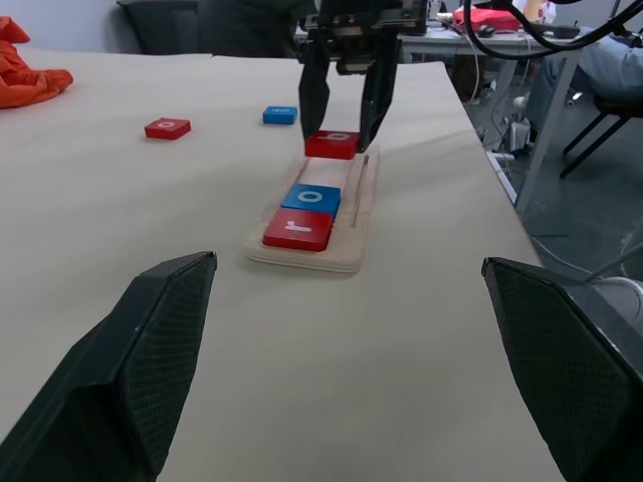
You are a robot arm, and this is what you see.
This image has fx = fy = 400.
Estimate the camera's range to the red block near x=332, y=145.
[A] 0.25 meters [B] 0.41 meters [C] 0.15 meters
[A] 0.25 meters
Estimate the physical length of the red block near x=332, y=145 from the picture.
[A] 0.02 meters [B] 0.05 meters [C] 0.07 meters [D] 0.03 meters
[D] 0.03 meters
